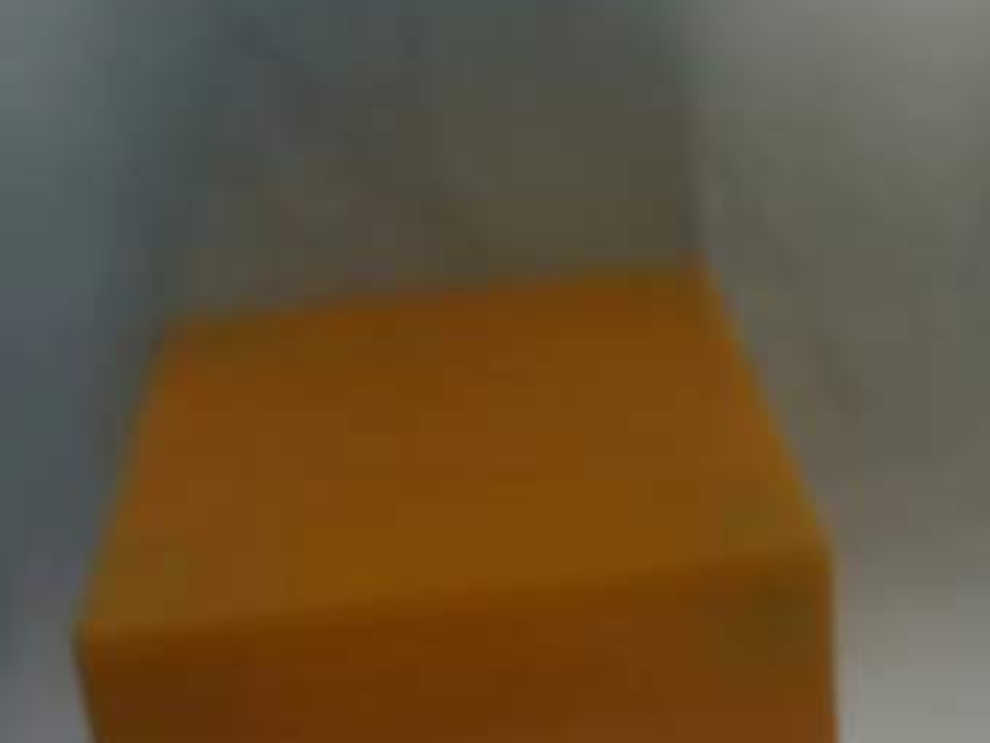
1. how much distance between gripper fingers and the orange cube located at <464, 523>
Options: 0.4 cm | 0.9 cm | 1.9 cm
1.9 cm
